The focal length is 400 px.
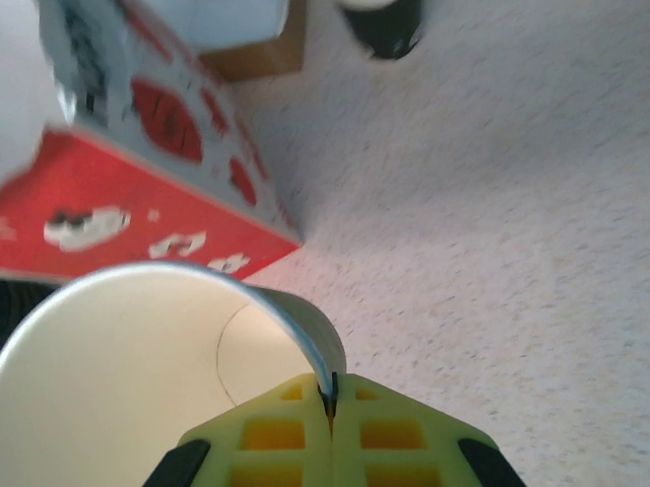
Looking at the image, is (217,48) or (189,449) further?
(217,48)

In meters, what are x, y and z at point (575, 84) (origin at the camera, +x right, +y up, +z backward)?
(0.217, 0.142, -0.343)

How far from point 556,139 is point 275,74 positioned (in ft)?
0.932

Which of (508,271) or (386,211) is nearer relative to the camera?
(508,271)

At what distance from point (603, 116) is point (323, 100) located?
0.831 ft

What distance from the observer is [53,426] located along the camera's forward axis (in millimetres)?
105

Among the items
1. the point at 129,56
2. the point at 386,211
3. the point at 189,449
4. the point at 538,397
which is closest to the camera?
the point at 189,449

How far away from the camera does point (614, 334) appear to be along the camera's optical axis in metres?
0.304

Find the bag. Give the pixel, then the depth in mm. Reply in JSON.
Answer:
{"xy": [142, 172], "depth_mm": 192}

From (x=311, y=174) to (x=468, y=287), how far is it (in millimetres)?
185

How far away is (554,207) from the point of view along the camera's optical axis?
13.04 inches

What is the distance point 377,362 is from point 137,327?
26.4 cm

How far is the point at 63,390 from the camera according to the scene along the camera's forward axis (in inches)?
4.22

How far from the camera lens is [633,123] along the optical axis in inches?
12.79

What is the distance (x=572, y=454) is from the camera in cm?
29.8

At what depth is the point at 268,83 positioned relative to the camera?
0.434 m

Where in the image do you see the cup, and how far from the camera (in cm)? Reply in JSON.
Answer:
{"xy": [132, 375], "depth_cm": 12.6}

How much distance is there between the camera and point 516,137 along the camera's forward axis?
35.0 centimetres

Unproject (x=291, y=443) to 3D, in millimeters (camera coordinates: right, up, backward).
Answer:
(-6, -36, -71)
